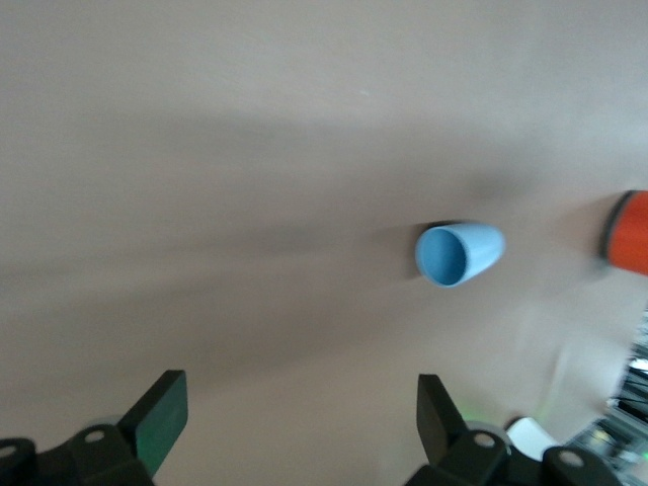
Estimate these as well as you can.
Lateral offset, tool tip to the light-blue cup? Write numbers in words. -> Right: one hundred seventy-five millimetres.
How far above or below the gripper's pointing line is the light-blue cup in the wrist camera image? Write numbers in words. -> Up: twenty-four millimetres.
